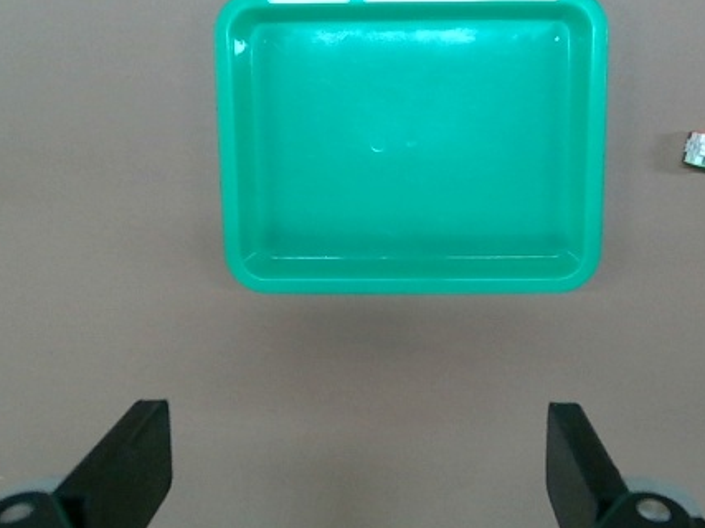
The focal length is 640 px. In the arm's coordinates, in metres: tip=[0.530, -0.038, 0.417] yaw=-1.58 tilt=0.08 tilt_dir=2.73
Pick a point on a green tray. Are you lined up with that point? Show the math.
Green tray: at (413, 134)
Spot straight below the gripper: (405, 167)
Gap right in the picture: about 0.008 m
Gap up in the picture: about 0.029 m
Picture right, in the arm's axes = (cos(yaw), sin(yaw)) = (cos(-1.58), sin(-1.58)) = (-0.009, -1.000)
Picture up, in the arm's axes = (-sin(yaw), cos(yaw)) = (1.000, -0.009)
Move = gap right * picture right + gap up * picture up = 0.008 * (-0.009, -1.000) + 0.029 * (1.000, -0.009) = (0.029, -0.008) m
New position = tip + move = (0.530, -0.038) + (0.029, -0.008) = (0.559, -0.046) m
Distance to move = sqrt(0.029^2 + (-0.008)^2) = 0.030 m
Lined up (within 0.02 m)? 0.030 >= 0.02, so no
